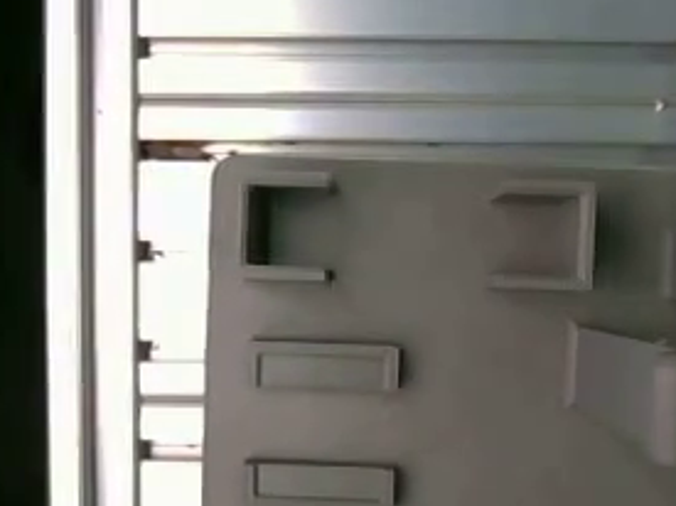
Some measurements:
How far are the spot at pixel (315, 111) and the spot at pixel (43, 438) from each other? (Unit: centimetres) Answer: 96.9 cm
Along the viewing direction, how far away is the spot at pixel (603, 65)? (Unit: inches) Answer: 15.2 in
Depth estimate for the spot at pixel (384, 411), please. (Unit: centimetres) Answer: 37.8 cm
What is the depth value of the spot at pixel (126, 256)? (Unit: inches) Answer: 15.3 in
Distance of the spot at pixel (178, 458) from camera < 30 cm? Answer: nope
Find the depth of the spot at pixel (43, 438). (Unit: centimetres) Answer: 123.7 cm
